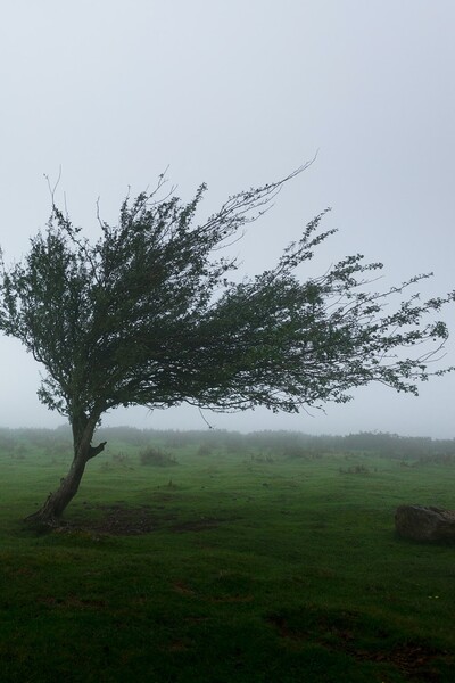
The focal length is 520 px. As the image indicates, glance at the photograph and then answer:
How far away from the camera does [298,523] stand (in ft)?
87.6

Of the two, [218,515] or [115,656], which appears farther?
[218,515]

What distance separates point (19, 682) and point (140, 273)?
15.7 metres

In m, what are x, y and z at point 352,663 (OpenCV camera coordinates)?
(2.61, 6.73, 10.89)

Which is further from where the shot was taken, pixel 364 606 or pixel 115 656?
pixel 364 606

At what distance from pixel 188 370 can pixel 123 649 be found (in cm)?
1494

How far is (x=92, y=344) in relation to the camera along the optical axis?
24.2 meters

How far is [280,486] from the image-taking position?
41.0 meters

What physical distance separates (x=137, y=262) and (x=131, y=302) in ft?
6.69

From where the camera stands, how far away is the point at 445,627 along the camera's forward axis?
13023 mm

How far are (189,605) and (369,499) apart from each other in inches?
942

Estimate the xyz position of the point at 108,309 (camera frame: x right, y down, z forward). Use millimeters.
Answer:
(-5329, -1453, 23328)

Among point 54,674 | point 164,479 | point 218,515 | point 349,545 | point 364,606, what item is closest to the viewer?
point 54,674

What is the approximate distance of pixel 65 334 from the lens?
957 inches

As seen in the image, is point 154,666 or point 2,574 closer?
point 154,666

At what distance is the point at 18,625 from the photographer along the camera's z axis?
11883mm

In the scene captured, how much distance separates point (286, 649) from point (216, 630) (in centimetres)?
172

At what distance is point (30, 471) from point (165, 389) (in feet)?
99.9

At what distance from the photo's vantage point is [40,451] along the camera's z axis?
78.9m

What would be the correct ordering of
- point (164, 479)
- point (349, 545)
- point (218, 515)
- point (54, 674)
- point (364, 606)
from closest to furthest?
point (54, 674) → point (364, 606) → point (349, 545) → point (218, 515) → point (164, 479)

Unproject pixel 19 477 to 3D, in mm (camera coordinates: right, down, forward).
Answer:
(-17891, 11715, 44844)

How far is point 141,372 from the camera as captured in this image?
25000 millimetres

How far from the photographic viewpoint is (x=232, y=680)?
10125mm
